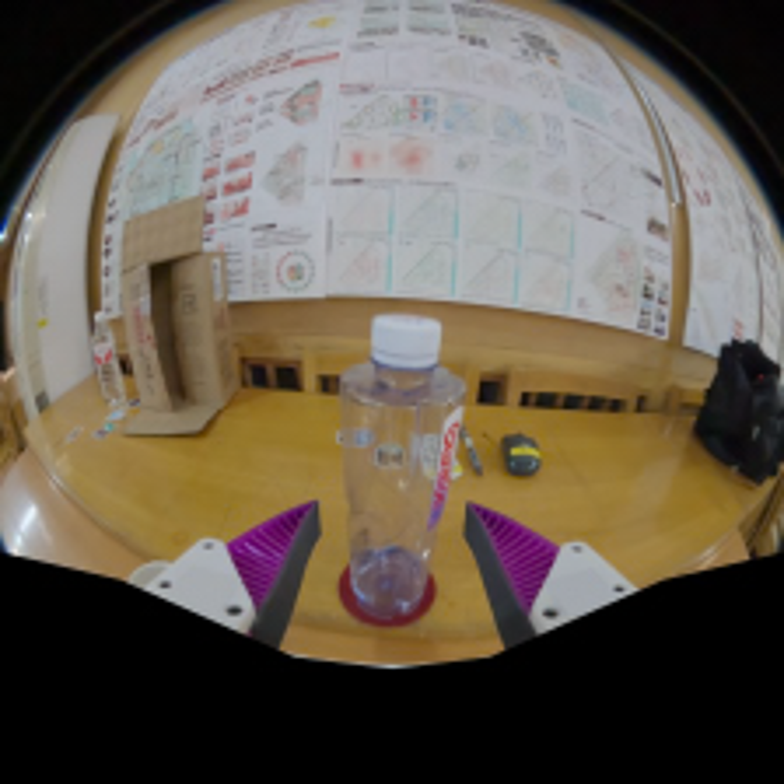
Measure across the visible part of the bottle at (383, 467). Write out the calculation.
Physical size: about 5.4 cm
Opposite edges: (344, 467), (449, 467)
Apparent size = 449 - 344 = 105 px
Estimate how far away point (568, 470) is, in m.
0.400
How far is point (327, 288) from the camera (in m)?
0.575
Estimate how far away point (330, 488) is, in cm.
36.6
